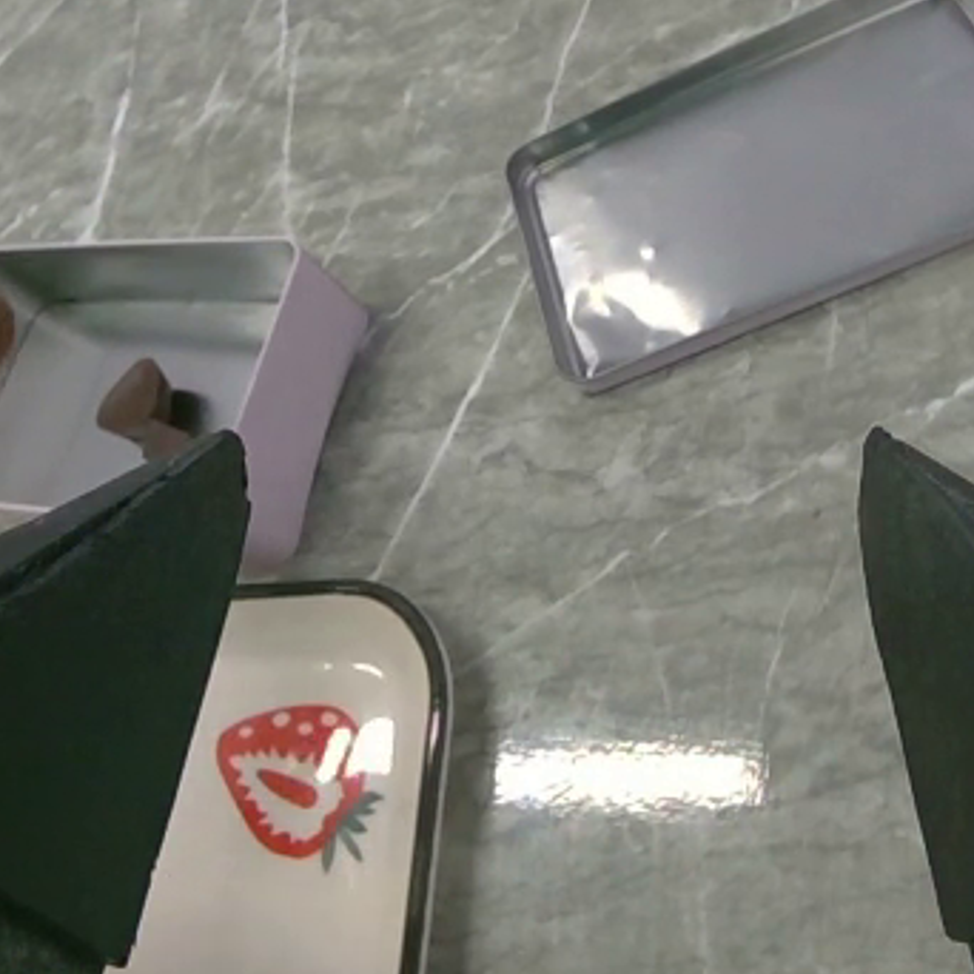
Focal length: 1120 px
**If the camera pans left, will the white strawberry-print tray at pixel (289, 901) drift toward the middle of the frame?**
Yes.

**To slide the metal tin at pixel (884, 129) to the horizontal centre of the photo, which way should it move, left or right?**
Left.

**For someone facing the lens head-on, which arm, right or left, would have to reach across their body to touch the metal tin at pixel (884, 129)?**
Right.

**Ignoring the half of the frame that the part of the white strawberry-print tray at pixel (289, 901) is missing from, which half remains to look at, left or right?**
Left.

